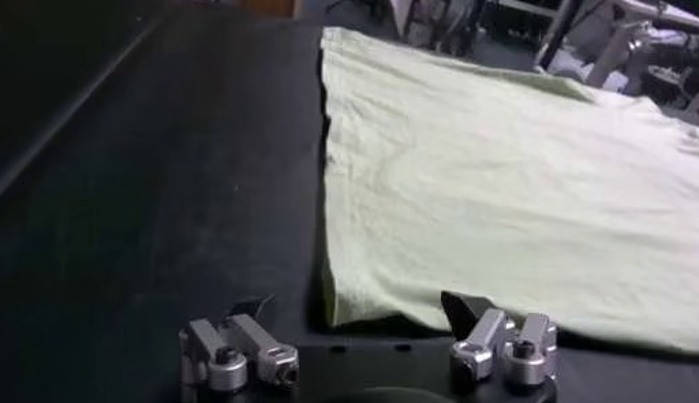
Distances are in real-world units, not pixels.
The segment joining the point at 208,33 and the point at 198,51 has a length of 50 millimeters.
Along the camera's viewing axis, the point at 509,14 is 3882 millimeters out.
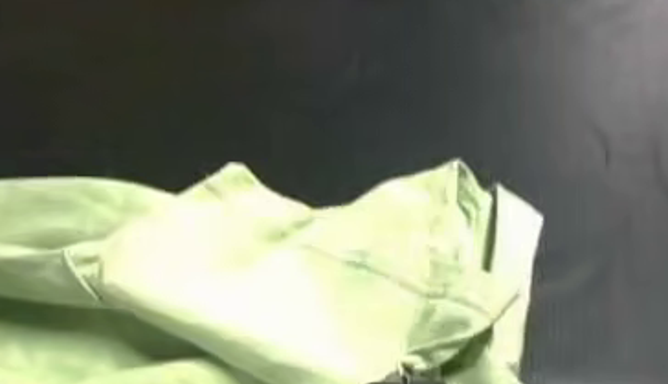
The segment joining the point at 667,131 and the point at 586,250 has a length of 122 millimeters.
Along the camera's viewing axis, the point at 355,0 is 572 millimeters out.
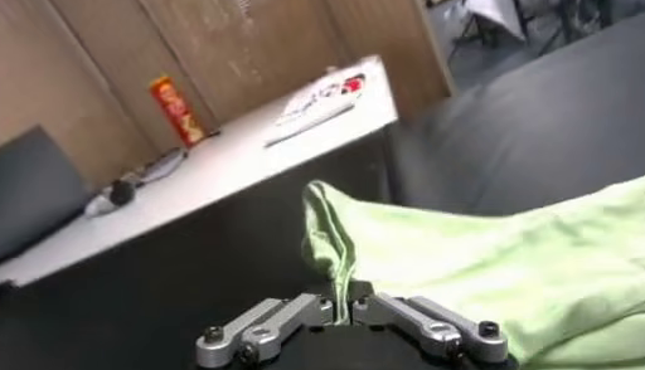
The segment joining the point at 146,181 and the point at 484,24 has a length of 2970 millimeters.
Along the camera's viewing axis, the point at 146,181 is 1106 millimeters out.
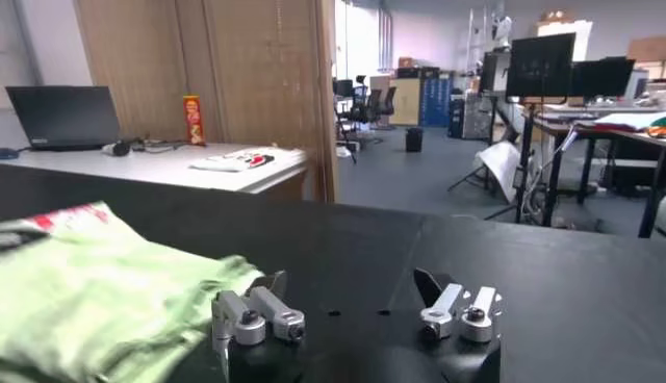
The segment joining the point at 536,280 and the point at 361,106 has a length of 6449 millimeters.
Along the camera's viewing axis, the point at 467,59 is 6536 millimeters out.
